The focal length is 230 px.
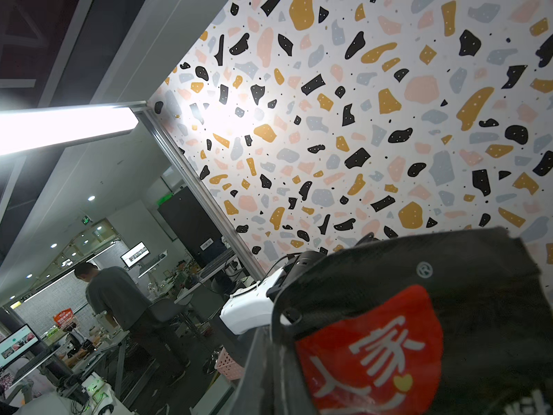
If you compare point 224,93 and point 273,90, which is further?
point 224,93

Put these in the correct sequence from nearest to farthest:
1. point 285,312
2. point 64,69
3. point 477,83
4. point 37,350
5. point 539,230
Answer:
point 285,312 < point 477,83 < point 539,230 < point 64,69 < point 37,350

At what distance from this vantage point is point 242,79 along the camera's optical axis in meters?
0.59

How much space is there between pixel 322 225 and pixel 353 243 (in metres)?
0.10

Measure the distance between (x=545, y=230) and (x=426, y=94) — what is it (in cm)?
36.6

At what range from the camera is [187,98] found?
647 millimetres

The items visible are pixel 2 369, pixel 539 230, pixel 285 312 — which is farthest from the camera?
pixel 2 369

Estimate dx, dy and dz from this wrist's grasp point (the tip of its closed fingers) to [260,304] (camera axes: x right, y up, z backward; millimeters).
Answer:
(-24, -82, -245)

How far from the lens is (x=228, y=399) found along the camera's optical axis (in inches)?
57.48

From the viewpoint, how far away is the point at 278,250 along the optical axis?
74.9 centimetres

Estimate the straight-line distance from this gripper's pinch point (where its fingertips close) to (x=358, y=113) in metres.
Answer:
0.54

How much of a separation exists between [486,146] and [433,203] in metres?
0.14

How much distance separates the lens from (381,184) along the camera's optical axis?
0.57 metres

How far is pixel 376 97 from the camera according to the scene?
50.9 centimetres

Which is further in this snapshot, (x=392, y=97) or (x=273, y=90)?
(x=273, y=90)

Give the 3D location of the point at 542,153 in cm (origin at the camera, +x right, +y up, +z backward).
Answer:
(51.0, 9.8, -45.0)

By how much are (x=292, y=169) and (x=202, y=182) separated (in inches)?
11.65

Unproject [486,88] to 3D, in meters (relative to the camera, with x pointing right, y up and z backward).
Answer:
(0.398, 0.211, -0.442)

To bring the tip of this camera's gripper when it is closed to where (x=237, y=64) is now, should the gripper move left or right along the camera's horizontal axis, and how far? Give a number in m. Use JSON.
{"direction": "left", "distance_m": 0.097}

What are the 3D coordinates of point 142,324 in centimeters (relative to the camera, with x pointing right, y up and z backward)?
(-140.4, -113.4, -241.3)

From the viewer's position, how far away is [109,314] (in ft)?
7.78

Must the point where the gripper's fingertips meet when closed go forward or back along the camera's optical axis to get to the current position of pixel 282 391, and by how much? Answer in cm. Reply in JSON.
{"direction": "back", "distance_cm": 3.1}

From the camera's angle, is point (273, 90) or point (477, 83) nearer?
point (477, 83)

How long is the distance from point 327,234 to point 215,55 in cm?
53.5

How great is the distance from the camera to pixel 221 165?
692 millimetres

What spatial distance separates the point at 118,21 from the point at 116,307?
2.44m

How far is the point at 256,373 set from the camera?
69 millimetres
